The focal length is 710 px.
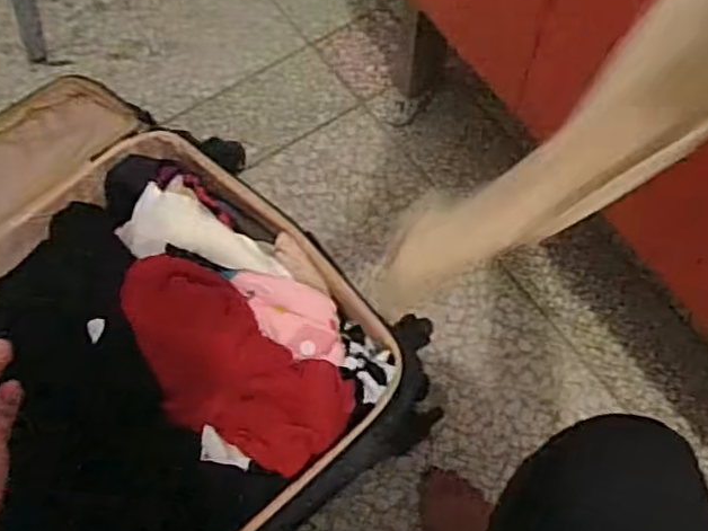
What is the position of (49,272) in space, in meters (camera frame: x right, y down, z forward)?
(-0.383, 0.009, 0.881)

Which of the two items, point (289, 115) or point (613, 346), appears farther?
point (289, 115)

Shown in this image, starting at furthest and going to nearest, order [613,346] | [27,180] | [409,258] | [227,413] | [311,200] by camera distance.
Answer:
[27,180]
[311,200]
[613,346]
[227,413]
[409,258]

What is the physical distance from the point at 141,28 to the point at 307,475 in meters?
0.94

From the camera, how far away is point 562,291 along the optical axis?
102.8cm

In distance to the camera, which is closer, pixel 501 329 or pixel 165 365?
pixel 165 365

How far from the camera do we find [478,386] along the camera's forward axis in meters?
0.95

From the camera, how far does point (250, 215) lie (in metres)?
0.79

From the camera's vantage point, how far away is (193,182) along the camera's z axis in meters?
0.76

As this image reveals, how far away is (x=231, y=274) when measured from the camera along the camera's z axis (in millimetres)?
759

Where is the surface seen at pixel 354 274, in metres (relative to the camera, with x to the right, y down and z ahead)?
(0.000, 0.015, 1.032)

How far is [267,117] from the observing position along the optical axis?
46.63 inches

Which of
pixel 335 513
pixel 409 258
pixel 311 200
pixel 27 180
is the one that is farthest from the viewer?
pixel 27 180

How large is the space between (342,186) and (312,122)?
143mm

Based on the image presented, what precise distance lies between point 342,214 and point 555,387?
390 millimetres

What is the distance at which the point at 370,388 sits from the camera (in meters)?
0.67

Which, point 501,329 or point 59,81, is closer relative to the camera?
point 501,329

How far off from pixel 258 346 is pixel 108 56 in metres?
0.74

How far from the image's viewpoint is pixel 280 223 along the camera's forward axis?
77.4 centimetres

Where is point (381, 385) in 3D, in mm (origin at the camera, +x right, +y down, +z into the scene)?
(26, 114, 670)

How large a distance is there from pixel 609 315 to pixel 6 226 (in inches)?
30.98

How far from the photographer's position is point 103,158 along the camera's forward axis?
834 millimetres

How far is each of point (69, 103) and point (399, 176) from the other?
0.56 m
